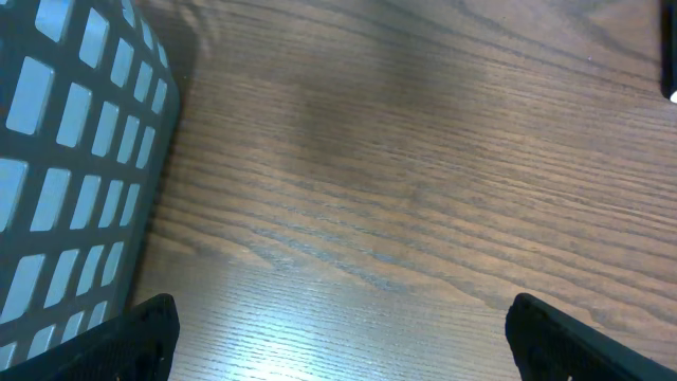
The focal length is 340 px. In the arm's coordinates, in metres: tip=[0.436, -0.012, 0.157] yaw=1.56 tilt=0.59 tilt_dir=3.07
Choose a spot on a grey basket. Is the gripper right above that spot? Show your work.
Grey basket: pixel (90, 91)
Where the gripper would land: (332, 265)
Gap right in the image ≈ -0.109 m
Gap up in the image ≈ 0.083 m
Image right, in the arm's axes = (cos(yaw), sin(yaw)) = (cos(1.56), sin(1.56)) = (0.011, 1.000)
Image up, in the arm's axes = (-sin(yaw), cos(yaw)) = (-1.000, 0.011)
Move = gap right × image right + gap up × image up = -0.109 × (0.011, 1.000) + 0.083 × (-1.000, 0.011) = (-0.084, -0.108) m
Target = tip + move = (0.436, -0.012) + (-0.084, -0.108) = (0.352, -0.120) m
Distance to move = √((-0.084)² + (-0.108)²) = 0.137 m
Lined up (within 0.02 m)? 0.137 ≥ 0.02, so no
